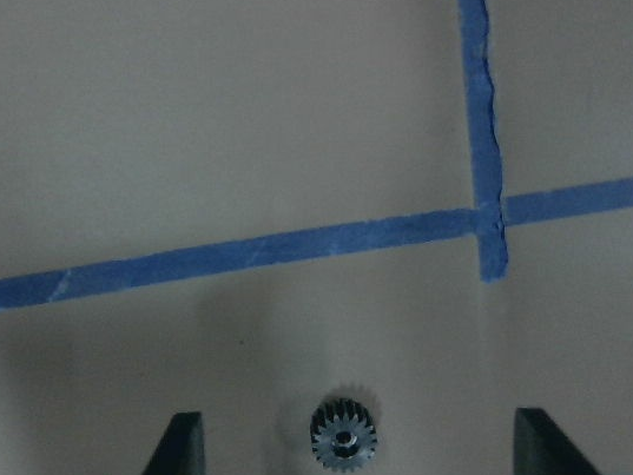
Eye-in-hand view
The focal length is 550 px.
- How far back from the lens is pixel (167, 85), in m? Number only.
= 0.164
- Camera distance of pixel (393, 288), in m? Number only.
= 0.182
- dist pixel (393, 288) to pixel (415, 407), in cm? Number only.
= 4.4
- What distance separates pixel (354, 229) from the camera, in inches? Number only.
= 7.0
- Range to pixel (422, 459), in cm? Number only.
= 19.6
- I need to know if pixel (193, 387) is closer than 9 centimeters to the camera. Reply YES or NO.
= NO
